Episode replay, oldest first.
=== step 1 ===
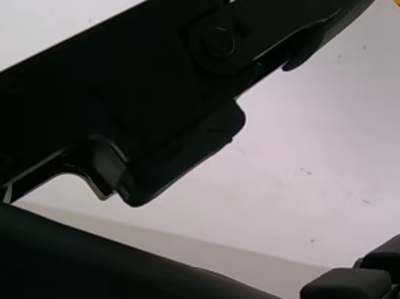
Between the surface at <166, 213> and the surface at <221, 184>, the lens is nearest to the surface at <221, 184>.
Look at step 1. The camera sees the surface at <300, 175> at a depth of 45.6 cm.
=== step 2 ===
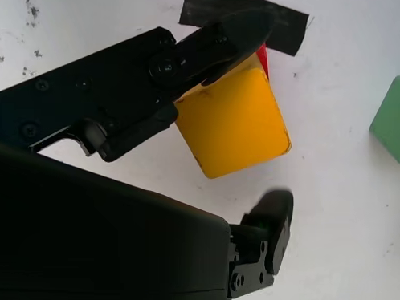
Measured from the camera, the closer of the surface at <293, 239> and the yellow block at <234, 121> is the yellow block at <234, 121>.
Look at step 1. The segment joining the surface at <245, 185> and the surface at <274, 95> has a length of 14.7 cm.
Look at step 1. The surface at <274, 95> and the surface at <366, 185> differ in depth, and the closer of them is the surface at <274, 95>.
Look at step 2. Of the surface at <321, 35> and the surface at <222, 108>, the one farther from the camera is the surface at <321, 35>.
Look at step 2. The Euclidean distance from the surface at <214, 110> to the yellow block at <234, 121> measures 1.1 cm.
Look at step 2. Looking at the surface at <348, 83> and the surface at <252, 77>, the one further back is the surface at <348, 83>.
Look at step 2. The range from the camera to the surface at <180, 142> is 27.3 cm.
